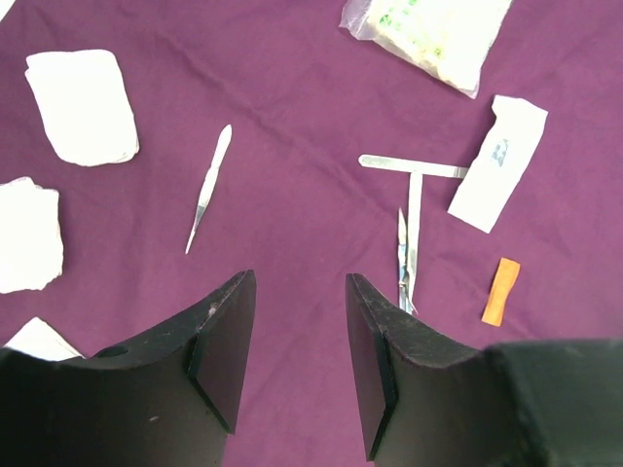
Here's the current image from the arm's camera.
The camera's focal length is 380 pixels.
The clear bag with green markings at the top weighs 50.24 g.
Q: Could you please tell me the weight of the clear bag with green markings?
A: The clear bag with green markings weighs 50.24 g.
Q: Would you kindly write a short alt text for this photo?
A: A dark two-fingered gripper over a purple cloth with white pads, slim tools, packets and an orange strip laid out on it.
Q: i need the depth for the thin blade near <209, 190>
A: about 0.284 m
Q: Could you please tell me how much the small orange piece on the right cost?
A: I'm sorry, but the price of the orange piece can't be told from a photo.
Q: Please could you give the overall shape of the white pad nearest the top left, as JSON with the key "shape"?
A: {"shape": "roughly square with rounded corners"}
